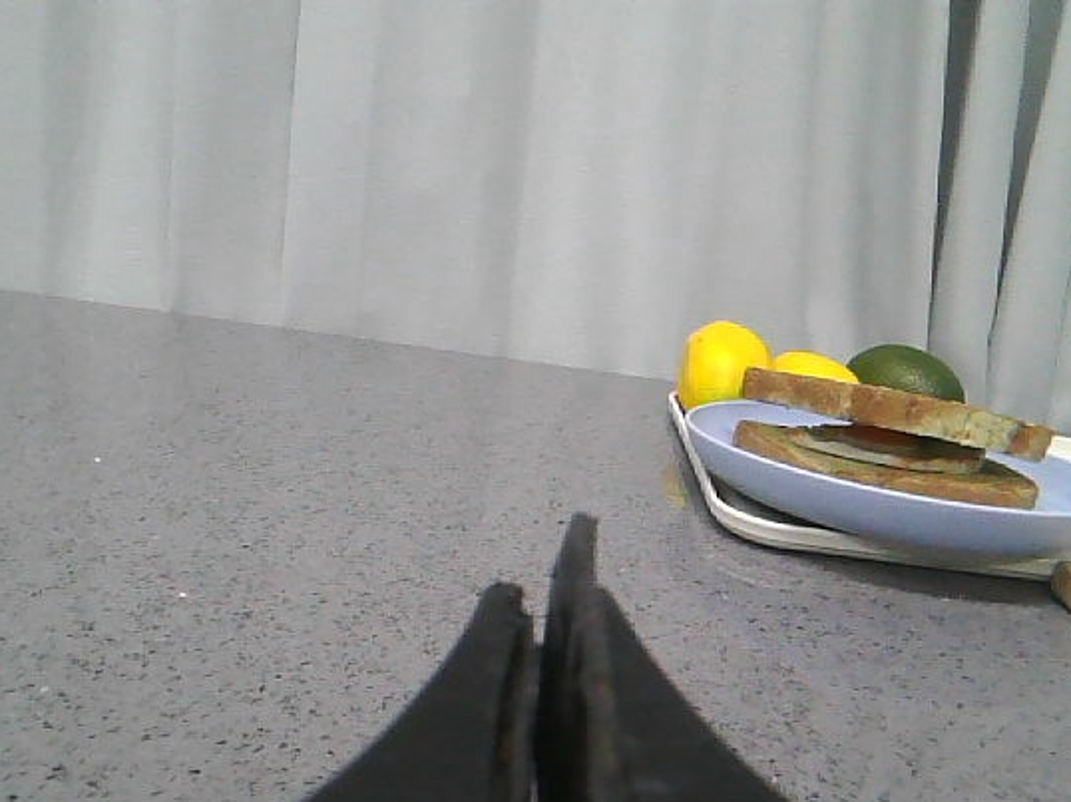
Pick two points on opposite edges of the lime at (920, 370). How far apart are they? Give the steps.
True size ≈ 6.8 cm
Opposite edges: (854, 358), (957, 378)
Apparent size = √((957 - 854)² + (378 - 358)²) = 105 px
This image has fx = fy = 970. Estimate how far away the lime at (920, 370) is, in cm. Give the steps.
Depth = focal length · true size / apparent size = 970 · 6.8 / 105 = 62.8 cm
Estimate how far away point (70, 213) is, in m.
0.758
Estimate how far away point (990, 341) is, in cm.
80.2
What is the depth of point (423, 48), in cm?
72.4
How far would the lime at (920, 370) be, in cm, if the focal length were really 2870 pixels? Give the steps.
Depth = focal length · true size / apparent size = 2870 · 6.8 / 105 = 185.9 cm
